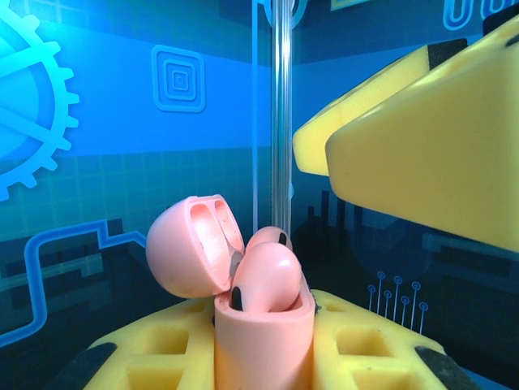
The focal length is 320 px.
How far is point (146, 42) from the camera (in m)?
0.543
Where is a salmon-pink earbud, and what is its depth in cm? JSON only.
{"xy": [269, 274], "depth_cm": 6.8}
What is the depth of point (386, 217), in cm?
66.7
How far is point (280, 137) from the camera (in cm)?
78.9
